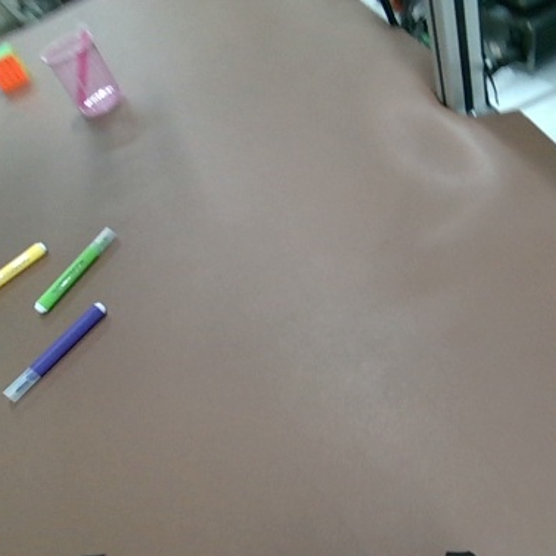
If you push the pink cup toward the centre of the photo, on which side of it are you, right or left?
left
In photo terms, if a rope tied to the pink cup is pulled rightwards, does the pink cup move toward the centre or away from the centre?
toward the centre
